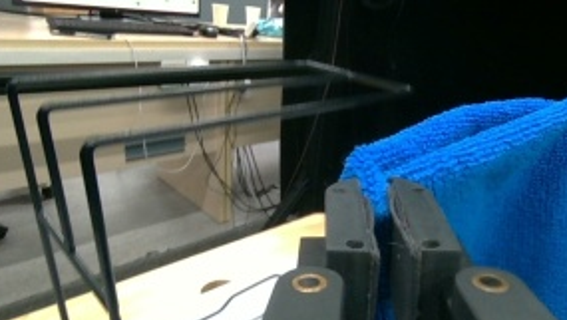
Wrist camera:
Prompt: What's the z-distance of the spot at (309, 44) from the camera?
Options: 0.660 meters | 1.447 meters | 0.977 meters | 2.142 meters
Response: 1.447 meters

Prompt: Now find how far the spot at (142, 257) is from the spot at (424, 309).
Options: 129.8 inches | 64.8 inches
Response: 64.8 inches

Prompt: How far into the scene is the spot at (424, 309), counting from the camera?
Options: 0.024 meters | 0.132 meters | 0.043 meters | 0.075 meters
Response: 0.075 meters

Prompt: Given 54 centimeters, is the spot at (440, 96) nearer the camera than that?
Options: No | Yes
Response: No

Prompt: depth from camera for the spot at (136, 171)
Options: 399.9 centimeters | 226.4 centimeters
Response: 226.4 centimeters

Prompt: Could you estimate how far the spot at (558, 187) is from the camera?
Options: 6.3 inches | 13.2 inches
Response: 6.3 inches

